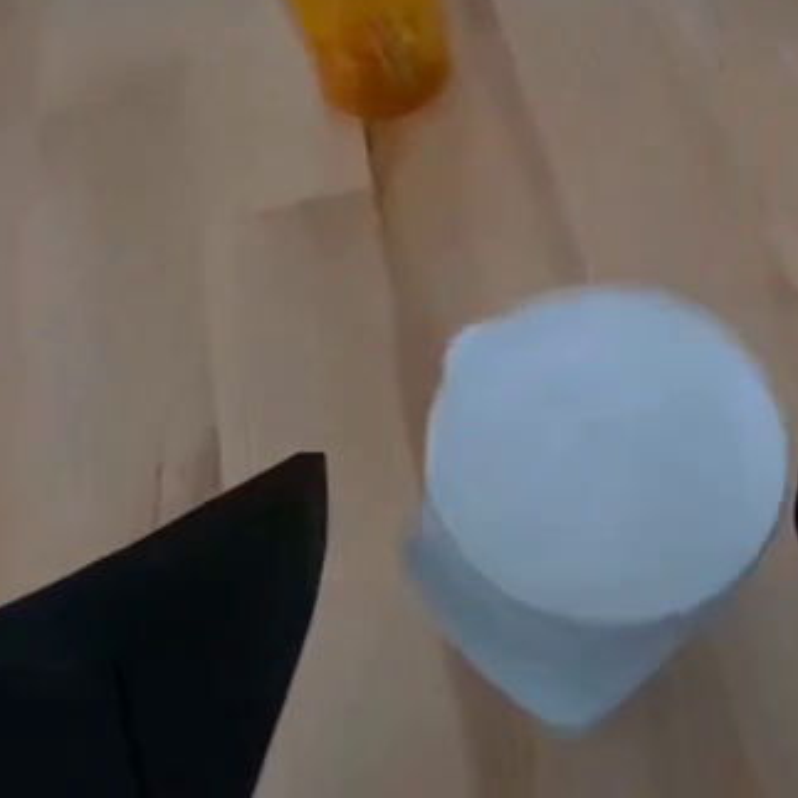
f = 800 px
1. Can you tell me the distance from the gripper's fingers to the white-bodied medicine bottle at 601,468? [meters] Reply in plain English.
The gap from the gripper tips to the white-bodied medicine bottle at 601,468 is around 0.028 m.
